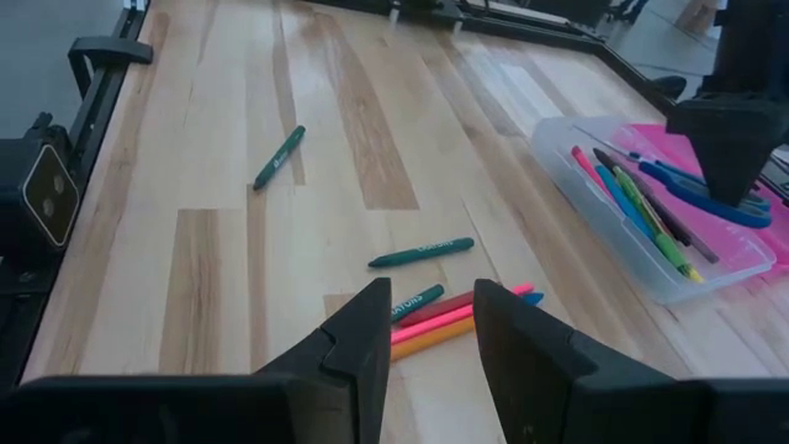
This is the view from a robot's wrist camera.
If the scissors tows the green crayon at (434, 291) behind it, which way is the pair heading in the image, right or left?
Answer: Right.
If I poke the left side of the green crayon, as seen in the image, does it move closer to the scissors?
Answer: Yes.
